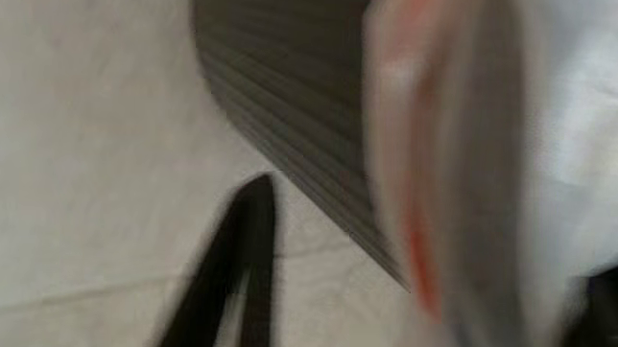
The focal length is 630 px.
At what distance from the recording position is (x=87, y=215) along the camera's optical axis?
0.349 metres

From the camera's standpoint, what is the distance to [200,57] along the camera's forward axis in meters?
0.348

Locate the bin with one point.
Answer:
(282,57)

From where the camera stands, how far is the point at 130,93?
344 mm

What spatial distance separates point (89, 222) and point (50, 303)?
0.050 m

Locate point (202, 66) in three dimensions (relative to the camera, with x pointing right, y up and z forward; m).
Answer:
(-0.059, 0.058, 0.352)

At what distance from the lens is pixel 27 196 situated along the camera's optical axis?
0.335 meters

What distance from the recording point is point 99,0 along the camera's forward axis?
32.7cm

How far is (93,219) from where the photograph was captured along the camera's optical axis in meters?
0.351

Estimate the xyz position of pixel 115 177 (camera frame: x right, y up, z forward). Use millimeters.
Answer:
(-106, -3, 351)

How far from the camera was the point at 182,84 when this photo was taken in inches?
13.95

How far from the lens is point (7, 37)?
31.6 centimetres
